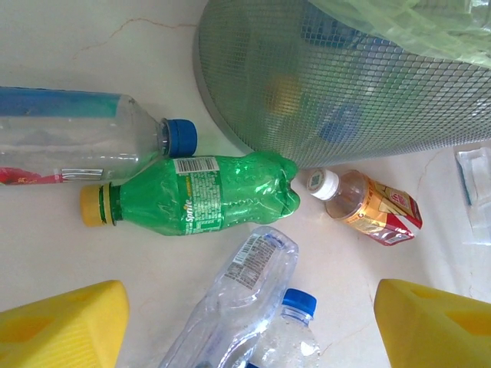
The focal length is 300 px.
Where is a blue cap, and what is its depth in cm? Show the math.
Pixel: (182, 136)
Edges: (169, 138), (196, 137)
Size in pixels = √((196 - 169)² + (138 - 137)²) = 27 px
Actual size ≈ 2.1 cm
Depth = focal length · actual size / size in pixels = 300 · 2.1 / 27 = 23.3 cm
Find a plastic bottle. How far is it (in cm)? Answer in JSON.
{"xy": [225, 325], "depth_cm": 21.9}
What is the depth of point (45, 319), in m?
0.071
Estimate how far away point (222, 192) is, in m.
0.215
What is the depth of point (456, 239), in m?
0.476
